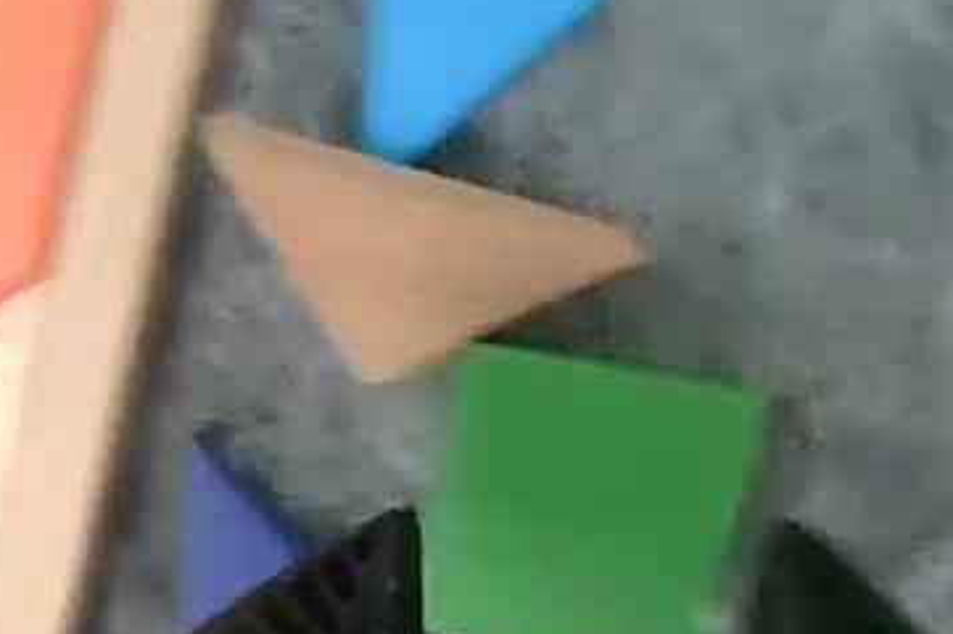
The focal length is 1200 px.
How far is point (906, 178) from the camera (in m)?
0.140
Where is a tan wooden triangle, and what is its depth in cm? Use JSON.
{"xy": [415, 260], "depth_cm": 13.0}
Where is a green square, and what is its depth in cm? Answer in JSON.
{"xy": [590, 490], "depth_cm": 13.9}
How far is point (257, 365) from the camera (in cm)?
14.4
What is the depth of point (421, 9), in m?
0.129
